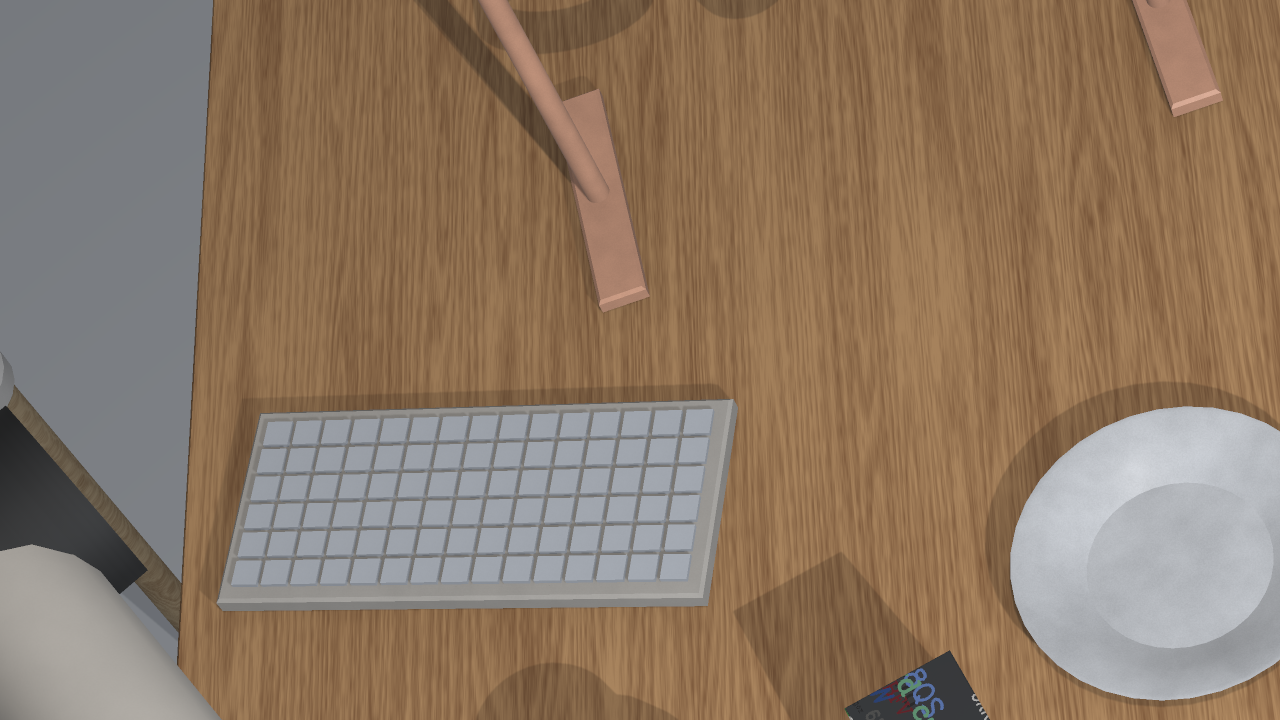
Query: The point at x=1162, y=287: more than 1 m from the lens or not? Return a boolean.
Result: true
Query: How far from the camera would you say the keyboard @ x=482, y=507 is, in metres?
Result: about 2.10 m
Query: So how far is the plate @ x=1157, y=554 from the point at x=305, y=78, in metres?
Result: about 0.69 m
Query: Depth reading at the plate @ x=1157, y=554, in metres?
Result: about 1.96 m
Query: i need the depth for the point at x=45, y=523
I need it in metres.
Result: about 1.60 m
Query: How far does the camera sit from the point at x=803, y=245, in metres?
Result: about 2.15 m
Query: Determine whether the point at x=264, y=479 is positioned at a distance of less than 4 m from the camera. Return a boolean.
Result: true
